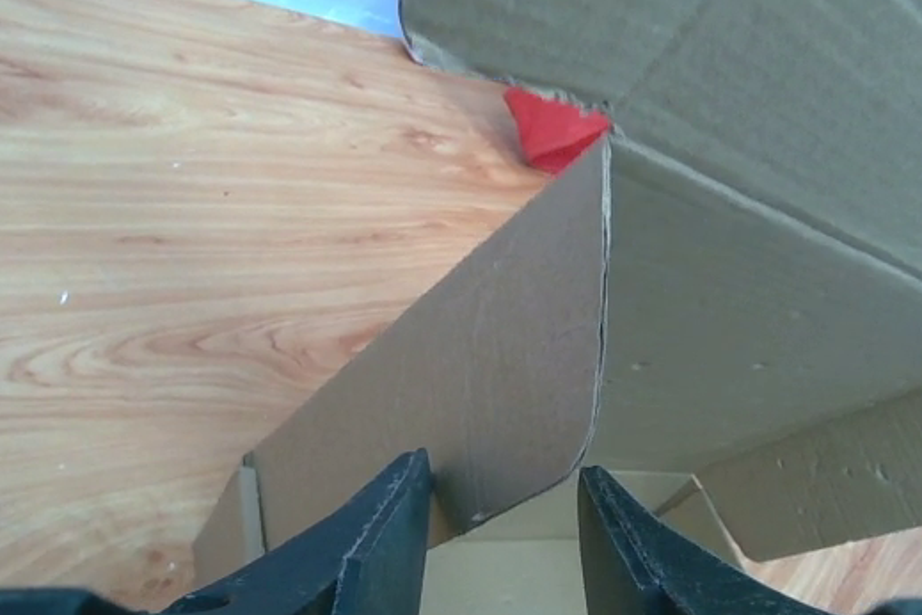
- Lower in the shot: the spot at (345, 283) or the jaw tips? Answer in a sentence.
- The jaw tips are lower in the shot.
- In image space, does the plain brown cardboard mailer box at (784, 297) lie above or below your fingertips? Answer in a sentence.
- The plain brown cardboard mailer box at (784, 297) appears above the fingertips in the photo.
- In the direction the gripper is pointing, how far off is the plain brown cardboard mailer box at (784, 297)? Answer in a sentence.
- The fingertips would draw level with the plain brown cardboard mailer box at (784, 297) after a forward move of 2.5 inches.
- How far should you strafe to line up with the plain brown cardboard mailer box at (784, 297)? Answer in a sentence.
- With respect to the gripper tips, the lateral displacement of the plain brown cardboard mailer box at (784, 297) is 3.1 inches right.
